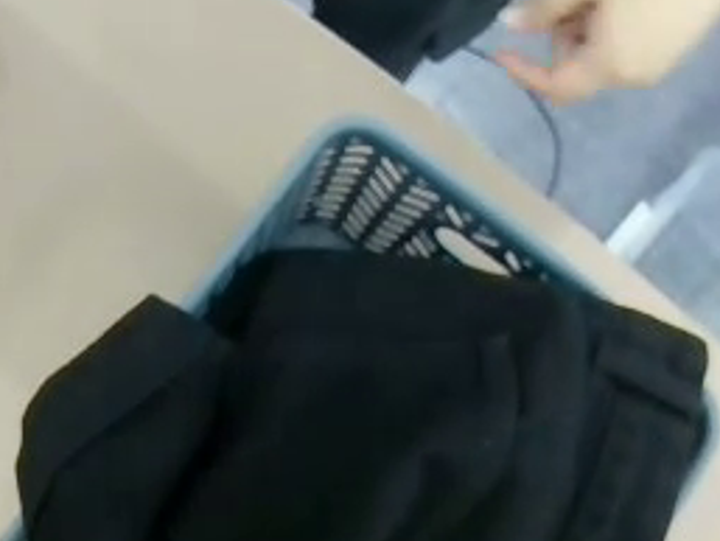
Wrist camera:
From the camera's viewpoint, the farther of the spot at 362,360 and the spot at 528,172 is the spot at 528,172.
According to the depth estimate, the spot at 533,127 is 157.4 centimetres from the camera.
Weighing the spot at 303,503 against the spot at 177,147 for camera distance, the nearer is the spot at 303,503.
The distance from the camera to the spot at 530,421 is 36.7 centimetres.
